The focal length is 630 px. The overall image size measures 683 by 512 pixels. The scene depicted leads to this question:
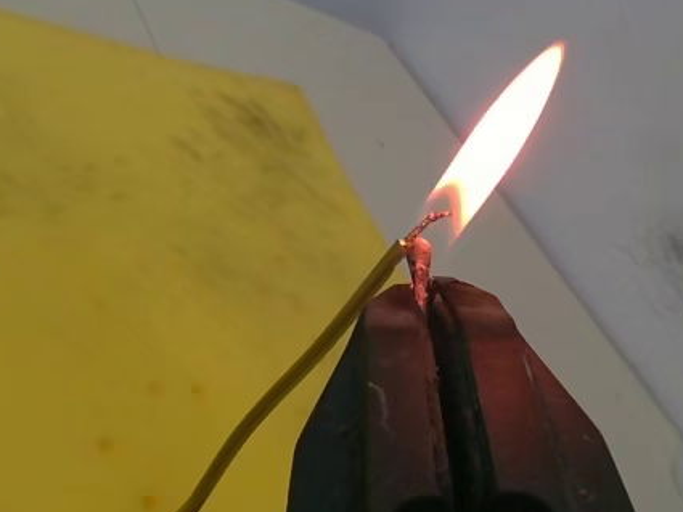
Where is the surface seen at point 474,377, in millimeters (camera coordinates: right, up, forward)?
(15, -14, 70)

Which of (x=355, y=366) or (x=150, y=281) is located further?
(x=150, y=281)

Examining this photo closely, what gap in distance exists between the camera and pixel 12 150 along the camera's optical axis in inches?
12.25

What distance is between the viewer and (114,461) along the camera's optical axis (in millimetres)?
236

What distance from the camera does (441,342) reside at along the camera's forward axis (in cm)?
8.1

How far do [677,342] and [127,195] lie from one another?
504 mm

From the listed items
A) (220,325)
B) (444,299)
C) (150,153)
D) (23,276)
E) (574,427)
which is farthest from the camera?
(150,153)

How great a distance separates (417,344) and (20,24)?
0.393 metres

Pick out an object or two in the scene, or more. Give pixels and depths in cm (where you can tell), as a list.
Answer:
- burning match (420,275): 9.4 cm
- candle (278,398)

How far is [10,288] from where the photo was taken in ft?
0.853

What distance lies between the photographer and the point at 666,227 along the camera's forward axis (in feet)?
1.938

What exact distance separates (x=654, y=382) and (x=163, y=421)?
19.81 inches

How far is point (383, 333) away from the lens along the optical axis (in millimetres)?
77

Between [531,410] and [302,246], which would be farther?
[302,246]

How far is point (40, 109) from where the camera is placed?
341 mm

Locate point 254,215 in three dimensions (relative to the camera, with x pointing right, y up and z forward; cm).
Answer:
(-5.3, 2.4, 38.9)

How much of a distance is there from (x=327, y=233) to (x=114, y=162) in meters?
0.140

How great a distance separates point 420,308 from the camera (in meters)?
0.085
